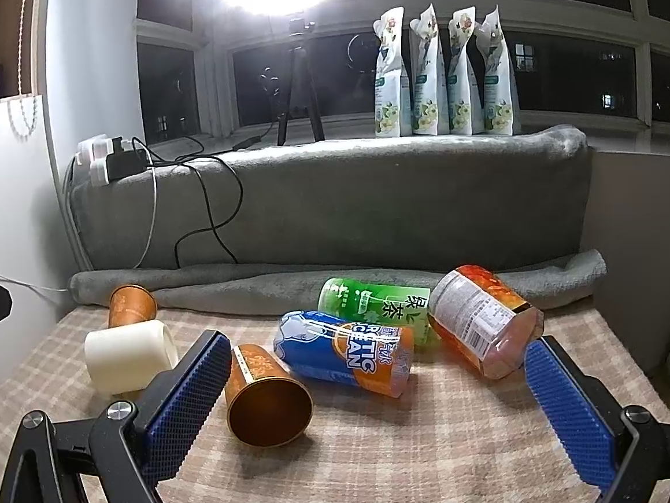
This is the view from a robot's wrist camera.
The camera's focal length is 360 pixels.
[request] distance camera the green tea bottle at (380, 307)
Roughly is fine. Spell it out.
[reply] thirty-six centimetres
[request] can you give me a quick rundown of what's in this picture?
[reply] a two-fingered gripper with blue textured pads is reaching toward several containers lying on a plaid cloth, including a blue and orange one, a green one, a clear one with an orange-red label, a cream cylinder and some copper-brown cups. behind them is a grey padded ledge with cables on it, and further back four white pouches and a tripod stand by dark windows with a bright light on.
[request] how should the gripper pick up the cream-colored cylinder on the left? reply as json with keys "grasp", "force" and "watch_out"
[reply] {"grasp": "close the fingers across its curved sides, near the middle", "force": "gentle to moderate", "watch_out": "it's on its side and could roll, and there's a brown cup right behind it"}
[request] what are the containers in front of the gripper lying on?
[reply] a beige and pink plaid cloth
